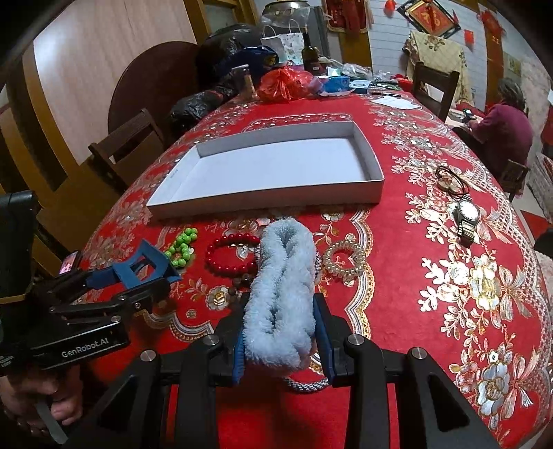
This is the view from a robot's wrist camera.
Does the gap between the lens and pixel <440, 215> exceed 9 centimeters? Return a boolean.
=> True
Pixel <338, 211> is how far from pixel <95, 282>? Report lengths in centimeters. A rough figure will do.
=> That's roughly 28 centimeters.
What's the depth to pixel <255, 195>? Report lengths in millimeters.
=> About 248 millimeters from the camera.
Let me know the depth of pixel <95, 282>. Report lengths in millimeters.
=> Somewhere near 151 millimeters.
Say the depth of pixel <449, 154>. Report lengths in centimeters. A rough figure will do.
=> Maybe 28 centimeters.
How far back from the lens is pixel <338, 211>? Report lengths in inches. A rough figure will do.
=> About 9 inches.
